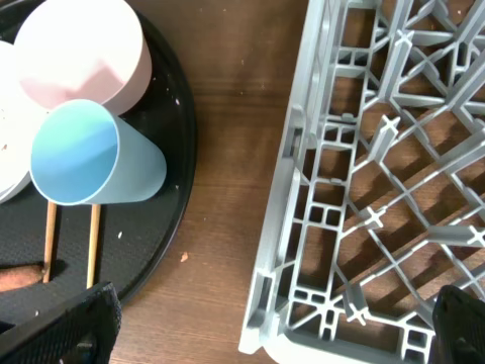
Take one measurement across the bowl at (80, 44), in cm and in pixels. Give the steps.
Real size ≈ 12.1 cm
Edge pixels: (16, 57), (150, 57)
Size in the image = 150 - 16 = 134 px
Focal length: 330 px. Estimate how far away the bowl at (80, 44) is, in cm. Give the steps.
Distance from the camera = focal length × real size / size in the image = 330 × 12.1 / 134 = 29.8 cm
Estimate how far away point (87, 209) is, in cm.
31.8
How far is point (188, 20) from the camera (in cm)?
33.4
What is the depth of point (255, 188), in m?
0.292
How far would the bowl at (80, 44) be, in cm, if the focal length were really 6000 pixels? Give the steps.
Distance from the camera = focal length × real size / size in the image = 6000 × 12.1 / 134 = 541.8 cm
